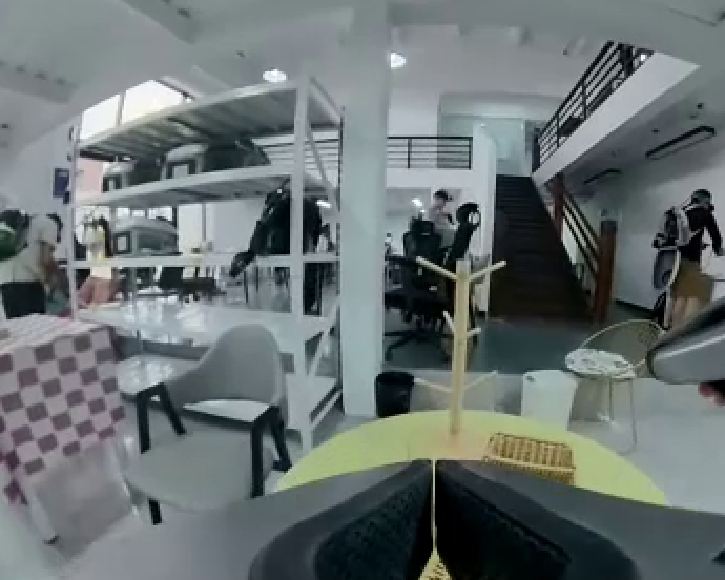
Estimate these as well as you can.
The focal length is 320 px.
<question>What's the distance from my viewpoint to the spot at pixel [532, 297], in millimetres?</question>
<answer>3643 mm.</answer>
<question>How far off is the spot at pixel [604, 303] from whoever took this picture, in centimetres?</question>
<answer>302.4 cm, roughly.</answer>
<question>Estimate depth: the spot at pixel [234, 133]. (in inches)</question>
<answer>Close to 81.0 in.</answer>
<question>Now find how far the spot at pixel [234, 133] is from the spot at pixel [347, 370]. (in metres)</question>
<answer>Roughly 1.751 m in a straight line.</answer>
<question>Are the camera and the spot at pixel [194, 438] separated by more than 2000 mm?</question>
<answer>No.</answer>
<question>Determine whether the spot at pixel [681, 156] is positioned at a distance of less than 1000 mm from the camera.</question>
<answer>No.</answer>
